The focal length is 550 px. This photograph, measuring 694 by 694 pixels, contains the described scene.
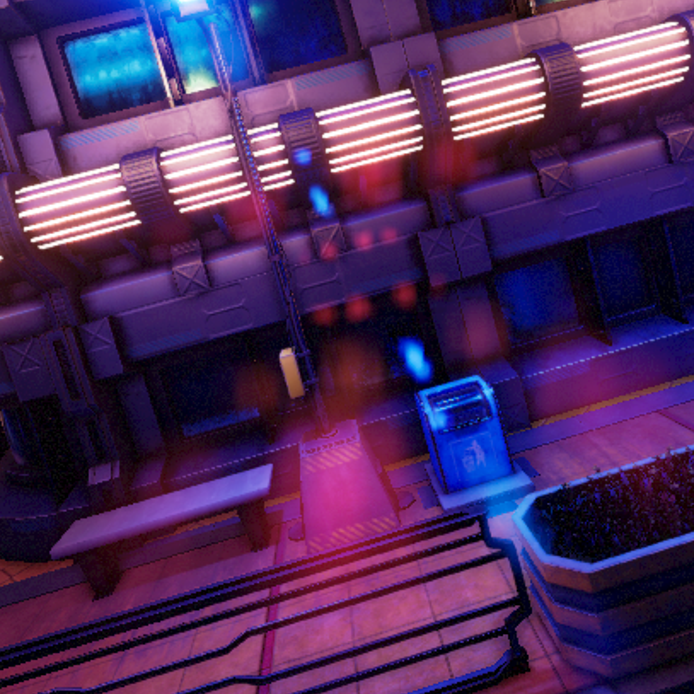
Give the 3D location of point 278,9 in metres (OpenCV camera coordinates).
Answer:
(-0.96, -4.75, 7.08)

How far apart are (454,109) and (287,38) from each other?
2862mm

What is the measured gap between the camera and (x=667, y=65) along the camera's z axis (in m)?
6.07

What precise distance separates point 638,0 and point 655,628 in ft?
23.9

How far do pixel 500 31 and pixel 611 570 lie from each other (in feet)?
20.7

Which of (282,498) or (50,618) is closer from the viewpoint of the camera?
(50,618)

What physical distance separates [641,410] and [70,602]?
7325 millimetres

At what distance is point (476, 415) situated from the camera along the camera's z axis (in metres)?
6.32

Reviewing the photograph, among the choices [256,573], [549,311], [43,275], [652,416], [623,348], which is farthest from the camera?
[549,311]

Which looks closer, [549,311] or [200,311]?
[200,311]

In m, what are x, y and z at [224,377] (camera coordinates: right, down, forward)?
(-1.79, 0.39, 8.19)

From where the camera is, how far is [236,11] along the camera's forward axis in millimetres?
6600

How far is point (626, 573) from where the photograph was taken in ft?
12.1

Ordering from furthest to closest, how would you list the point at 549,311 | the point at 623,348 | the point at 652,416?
the point at 549,311, the point at 623,348, the point at 652,416

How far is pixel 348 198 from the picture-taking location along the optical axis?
7.17 m

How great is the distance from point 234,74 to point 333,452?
527 cm

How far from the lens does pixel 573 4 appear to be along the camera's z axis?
7.09m

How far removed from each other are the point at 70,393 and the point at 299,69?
205 inches

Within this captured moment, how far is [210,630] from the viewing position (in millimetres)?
5648

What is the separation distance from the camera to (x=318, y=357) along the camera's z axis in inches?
322

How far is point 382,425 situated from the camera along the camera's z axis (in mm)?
7715

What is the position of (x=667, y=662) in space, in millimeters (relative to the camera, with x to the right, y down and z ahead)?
(2139, 2055, 3917)
